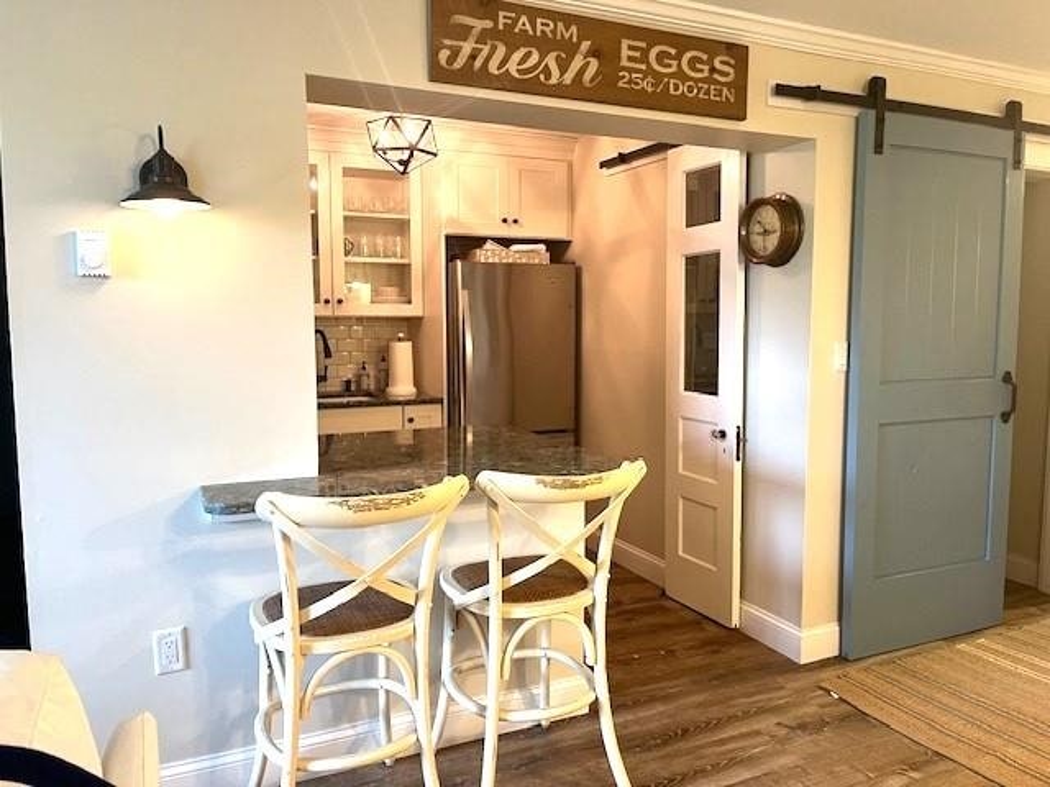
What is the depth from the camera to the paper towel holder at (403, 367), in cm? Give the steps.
Edge pixels: (401, 335), (401, 400)
True size across the line of sight ≈ 38.9 cm
Size in the image = 400 − 335 = 65 px
Focal length ≈ 770 px
Depth = focal length × true size ÷ size in the image = 770 × 38.9 ÷ 65 = 460.8 cm
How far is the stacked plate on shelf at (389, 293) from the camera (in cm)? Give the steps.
Edge pixels: (374, 296), (409, 296)
True size across the line of sight ≈ 21.2 cm
Size in the image = 409 − 374 = 35 px
Depth = focal length × true size ÷ size in the image = 770 × 21.2 ÷ 35 = 466.4 cm
